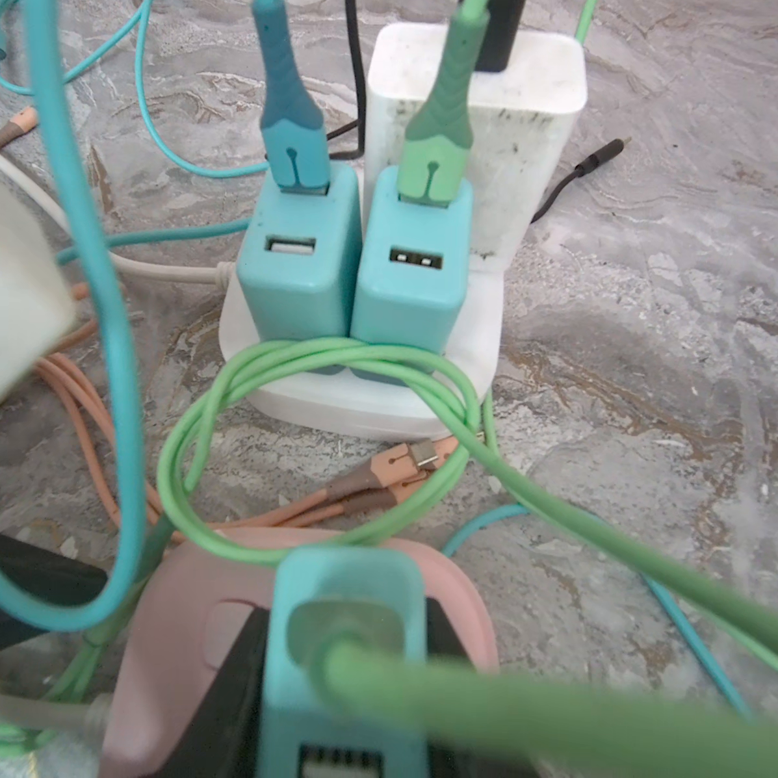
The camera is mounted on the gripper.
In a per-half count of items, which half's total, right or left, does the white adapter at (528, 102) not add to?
left
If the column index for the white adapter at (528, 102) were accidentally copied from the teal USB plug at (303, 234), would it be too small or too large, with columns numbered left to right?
too small
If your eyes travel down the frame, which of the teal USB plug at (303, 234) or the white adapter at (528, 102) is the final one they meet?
the teal USB plug
